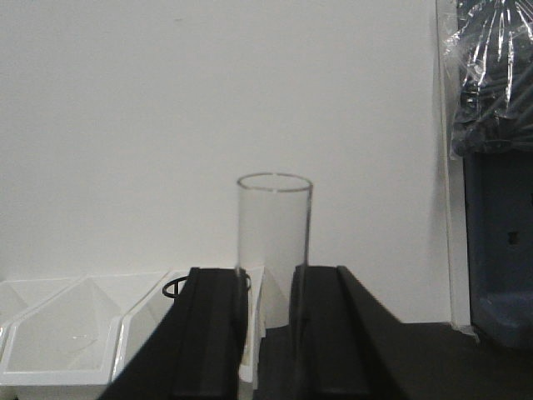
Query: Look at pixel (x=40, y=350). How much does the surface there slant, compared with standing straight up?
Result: Around 11 degrees.
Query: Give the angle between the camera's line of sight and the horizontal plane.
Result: Around 12 degrees.
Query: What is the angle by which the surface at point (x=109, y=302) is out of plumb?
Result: Around 12 degrees.
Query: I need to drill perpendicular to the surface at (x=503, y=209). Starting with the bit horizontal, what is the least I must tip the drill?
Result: Around 2 degrees.
